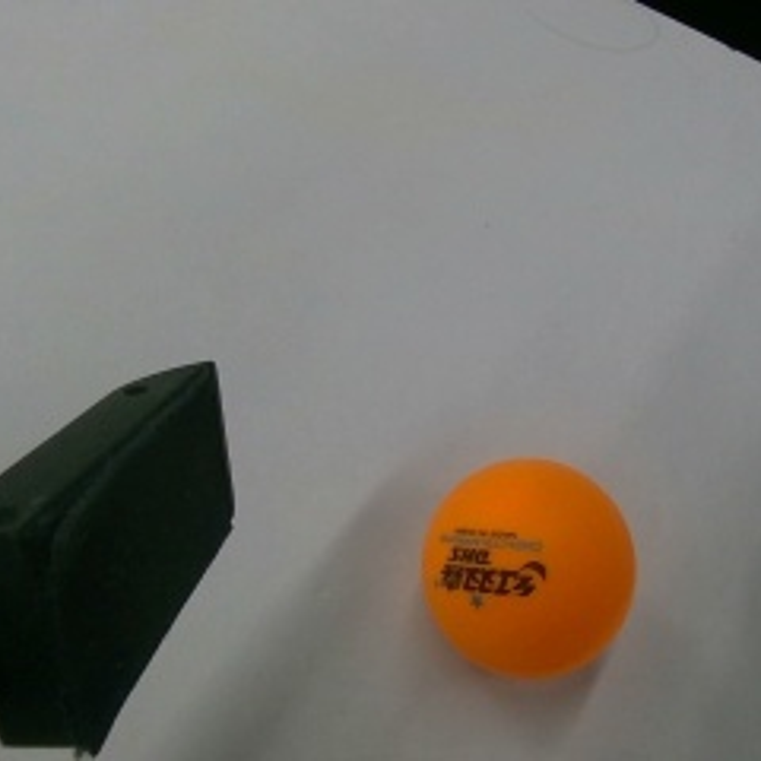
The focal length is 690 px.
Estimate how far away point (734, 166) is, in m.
0.238
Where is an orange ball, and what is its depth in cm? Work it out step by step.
Location: (524, 553)
Endpoints: (527, 461), (527, 676)
Size in the image = 676 − 461 = 215 px
True size ≈ 3.7 cm
Distance from the camera = focal length × true size ÷ size in the image = 690 × 3.7 ÷ 215 = 11.9 cm
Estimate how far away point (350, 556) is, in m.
0.145
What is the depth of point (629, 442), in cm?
17.3
